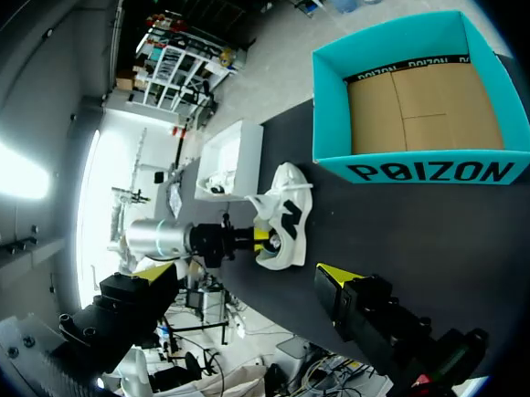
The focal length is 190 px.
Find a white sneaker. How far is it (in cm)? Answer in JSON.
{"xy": [283, 207], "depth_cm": 46.4}
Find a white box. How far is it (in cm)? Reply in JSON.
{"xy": [244, 143], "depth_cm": 66.7}
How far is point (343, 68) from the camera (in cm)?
35.8
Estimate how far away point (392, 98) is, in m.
0.303
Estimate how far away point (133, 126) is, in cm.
423.6
